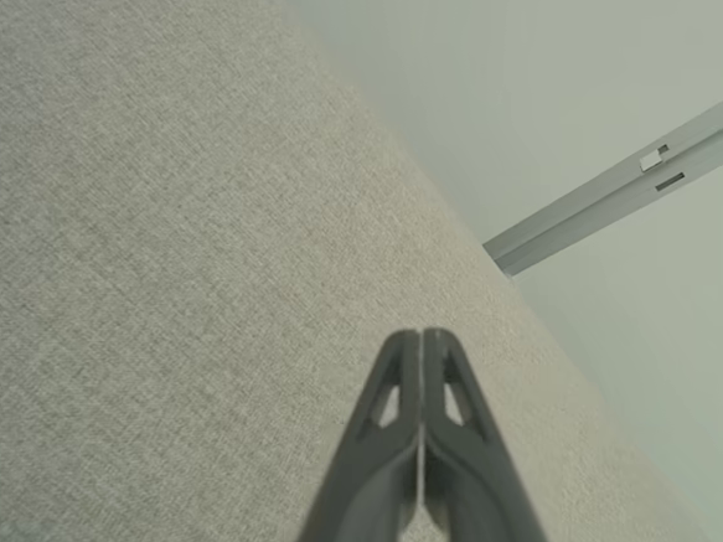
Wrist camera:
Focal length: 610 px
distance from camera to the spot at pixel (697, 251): 751 millimeters
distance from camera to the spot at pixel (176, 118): 251 millimeters
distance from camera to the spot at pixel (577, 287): 820 millimeters
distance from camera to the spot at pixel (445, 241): 393 millimeters
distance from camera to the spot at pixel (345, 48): 723 millimeters
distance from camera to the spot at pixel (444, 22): 683 millimeters
